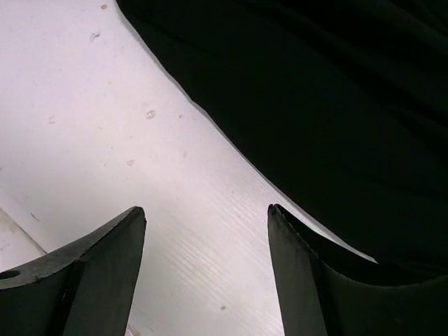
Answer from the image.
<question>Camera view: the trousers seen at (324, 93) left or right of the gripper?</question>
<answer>Right</answer>
